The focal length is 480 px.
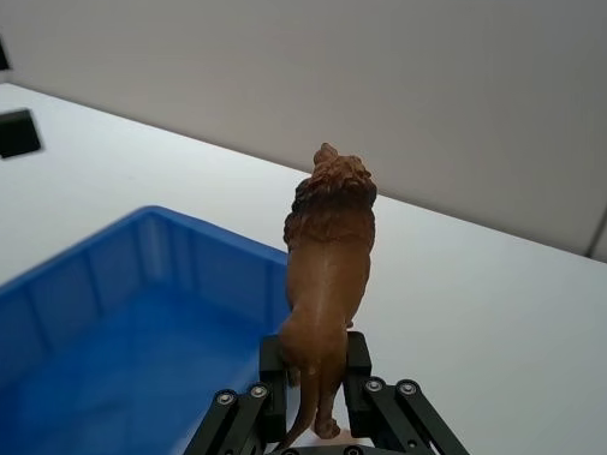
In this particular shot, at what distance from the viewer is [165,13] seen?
0.618 m

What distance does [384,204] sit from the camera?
0.551 metres

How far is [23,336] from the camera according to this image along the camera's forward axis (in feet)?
1.030

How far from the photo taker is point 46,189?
1.795 ft

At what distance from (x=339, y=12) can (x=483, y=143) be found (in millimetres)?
208

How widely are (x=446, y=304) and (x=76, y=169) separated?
1.531ft

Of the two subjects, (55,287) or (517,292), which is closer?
(55,287)

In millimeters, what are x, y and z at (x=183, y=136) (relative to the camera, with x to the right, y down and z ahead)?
(-174, -132, 683)

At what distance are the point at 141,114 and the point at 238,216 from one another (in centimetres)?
32.0

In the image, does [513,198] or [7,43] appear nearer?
[513,198]

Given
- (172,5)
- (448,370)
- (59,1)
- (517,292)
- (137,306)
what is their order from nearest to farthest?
(448,370) < (137,306) < (517,292) < (172,5) < (59,1)

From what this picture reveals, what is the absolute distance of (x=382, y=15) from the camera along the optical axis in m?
0.486

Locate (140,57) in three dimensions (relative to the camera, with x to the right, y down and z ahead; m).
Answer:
(-0.235, -0.245, 0.674)

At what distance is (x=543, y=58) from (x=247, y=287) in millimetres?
338

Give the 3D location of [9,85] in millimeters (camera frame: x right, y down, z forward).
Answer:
(-521, -251, 825)

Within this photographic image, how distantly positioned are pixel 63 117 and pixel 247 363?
569 millimetres

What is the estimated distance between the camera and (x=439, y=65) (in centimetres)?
48.1

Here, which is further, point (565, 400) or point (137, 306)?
point (137, 306)

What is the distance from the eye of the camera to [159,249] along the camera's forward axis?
397mm

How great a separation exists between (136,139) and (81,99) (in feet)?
0.676

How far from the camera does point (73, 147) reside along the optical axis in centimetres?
64.2

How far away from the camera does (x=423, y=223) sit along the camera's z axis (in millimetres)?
521

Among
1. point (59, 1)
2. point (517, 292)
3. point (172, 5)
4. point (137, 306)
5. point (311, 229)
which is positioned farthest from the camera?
point (59, 1)
